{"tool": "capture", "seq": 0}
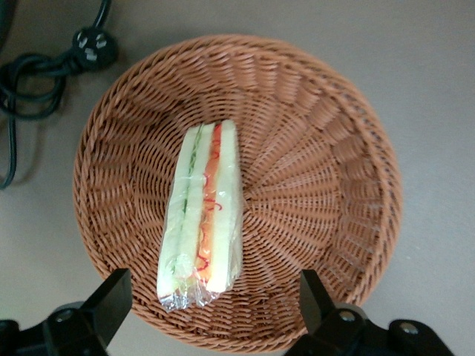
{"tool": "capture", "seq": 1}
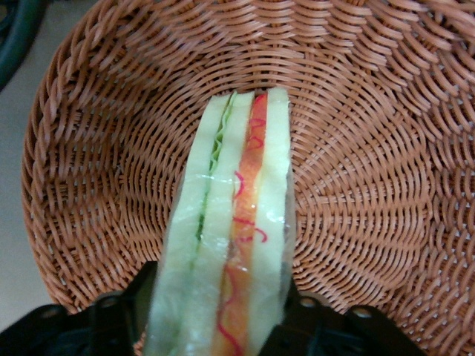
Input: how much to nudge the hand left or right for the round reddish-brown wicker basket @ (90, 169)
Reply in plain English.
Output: It comes to 8.9 cm to the left.
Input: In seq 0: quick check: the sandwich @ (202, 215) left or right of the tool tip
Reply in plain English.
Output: My answer: left.
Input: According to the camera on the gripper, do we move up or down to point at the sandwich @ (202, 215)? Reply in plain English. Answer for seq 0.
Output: Go up.
